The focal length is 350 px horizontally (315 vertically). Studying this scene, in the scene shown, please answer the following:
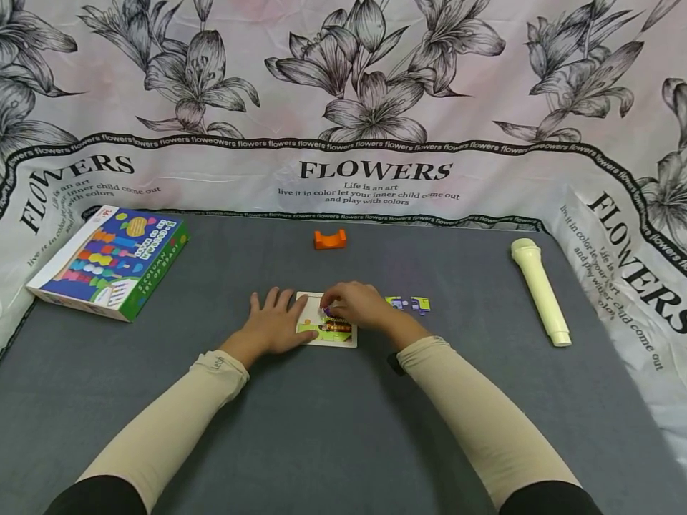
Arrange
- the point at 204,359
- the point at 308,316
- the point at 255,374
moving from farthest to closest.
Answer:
the point at 308,316 → the point at 255,374 → the point at 204,359

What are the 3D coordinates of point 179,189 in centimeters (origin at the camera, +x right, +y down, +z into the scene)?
(-34.1, -15.6, 69.3)

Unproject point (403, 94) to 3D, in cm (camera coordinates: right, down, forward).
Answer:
(9.7, -29.5, 58.1)

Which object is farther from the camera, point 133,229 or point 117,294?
point 133,229

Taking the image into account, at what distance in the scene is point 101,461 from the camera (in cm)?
30.2

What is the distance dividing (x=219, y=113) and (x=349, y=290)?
0.396m

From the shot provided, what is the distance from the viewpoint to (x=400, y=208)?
2.575 ft

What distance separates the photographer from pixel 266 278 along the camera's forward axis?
654mm

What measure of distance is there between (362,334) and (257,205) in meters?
0.383

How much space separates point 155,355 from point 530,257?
2.296ft

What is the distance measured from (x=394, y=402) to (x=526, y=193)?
1.896ft

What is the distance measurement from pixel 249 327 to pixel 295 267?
201 millimetres

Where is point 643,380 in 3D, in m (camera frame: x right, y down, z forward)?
(0.460, 0.210, 0.582)

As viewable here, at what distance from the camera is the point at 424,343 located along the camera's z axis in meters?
0.456

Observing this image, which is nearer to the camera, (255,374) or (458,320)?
(255,374)

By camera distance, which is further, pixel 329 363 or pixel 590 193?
pixel 590 193

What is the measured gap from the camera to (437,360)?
0.433 metres

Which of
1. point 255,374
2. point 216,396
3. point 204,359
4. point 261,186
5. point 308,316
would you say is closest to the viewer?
point 216,396

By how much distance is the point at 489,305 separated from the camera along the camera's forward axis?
2.156 ft

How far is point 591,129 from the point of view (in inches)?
26.32

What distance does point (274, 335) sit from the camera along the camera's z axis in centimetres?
50.1

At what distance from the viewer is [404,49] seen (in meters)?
0.511

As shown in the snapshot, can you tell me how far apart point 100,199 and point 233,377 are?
55.9 cm
